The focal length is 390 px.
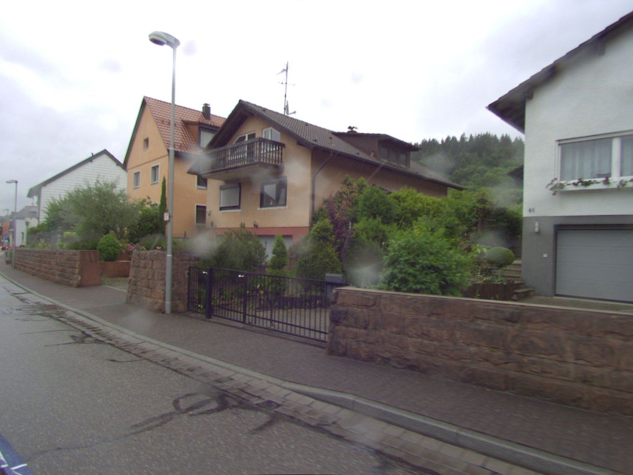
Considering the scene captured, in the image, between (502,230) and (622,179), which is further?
(502,230)

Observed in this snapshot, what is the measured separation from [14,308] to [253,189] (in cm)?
1190

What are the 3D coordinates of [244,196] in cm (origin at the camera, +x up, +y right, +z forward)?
(209, -377, 2048)

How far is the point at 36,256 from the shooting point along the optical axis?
21.3 metres

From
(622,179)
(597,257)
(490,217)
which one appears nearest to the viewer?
(622,179)

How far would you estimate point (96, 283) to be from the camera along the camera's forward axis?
15016mm

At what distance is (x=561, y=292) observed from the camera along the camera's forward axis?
40.0ft

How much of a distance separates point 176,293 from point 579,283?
11.4 m

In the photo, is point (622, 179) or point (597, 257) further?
point (597, 257)

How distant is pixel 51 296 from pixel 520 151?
15594mm

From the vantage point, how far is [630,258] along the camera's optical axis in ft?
36.7

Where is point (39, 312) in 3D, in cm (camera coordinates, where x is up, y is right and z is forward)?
(-176, -671, 928)

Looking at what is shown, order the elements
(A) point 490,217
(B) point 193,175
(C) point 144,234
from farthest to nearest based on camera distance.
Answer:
(B) point 193,175, (C) point 144,234, (A) point 490,217

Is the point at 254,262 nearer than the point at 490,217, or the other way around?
the point at 254,262

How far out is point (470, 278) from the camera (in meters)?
5.67

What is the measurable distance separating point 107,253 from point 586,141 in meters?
18.4

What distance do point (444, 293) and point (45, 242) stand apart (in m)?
25.6

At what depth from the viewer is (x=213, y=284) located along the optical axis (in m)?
10.3

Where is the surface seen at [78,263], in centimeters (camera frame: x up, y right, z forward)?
(-94, -904, 1459)

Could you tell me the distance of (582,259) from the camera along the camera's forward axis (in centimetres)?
1190

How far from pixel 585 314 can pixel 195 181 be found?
25251mm

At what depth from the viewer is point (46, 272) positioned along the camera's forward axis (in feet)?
59.7

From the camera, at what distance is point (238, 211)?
20.9 metres
